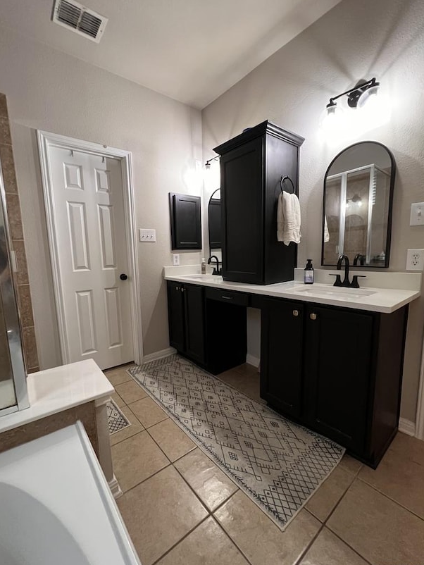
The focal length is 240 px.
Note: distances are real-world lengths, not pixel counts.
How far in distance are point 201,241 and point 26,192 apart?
1.67 metres

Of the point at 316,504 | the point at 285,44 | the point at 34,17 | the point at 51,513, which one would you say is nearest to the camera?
the point at 51,513

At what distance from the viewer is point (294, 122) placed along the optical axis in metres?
1.97

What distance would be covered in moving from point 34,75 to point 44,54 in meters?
0.19

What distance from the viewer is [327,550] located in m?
0.95

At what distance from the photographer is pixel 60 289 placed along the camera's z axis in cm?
202

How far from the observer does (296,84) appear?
1.93 metres

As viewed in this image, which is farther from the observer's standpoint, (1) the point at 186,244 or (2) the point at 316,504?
(1) the point at 186,244

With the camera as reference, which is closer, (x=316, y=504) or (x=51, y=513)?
(x=51, y=513)

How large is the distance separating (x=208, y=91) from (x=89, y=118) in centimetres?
121

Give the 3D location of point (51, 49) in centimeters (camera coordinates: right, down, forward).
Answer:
(-124, -180, 185)

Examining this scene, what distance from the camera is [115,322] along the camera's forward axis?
2.44m

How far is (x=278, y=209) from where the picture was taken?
1800 millimetres

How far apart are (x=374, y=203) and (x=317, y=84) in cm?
101

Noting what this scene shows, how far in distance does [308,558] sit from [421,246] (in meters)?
1.61

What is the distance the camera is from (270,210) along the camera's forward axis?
1782 millimetres

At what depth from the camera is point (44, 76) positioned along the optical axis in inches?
72.3

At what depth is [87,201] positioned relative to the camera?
216 cm

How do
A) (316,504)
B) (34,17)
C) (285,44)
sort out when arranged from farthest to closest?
1. (285,44)
2. (34,17)
3. (316,504)

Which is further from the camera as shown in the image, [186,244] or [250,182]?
[186,244]

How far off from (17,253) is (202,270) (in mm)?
1728

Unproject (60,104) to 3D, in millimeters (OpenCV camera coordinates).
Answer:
(-1217, -1429, 1926)

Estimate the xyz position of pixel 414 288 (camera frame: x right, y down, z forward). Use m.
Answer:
(1.19, 0.03, 1.46)
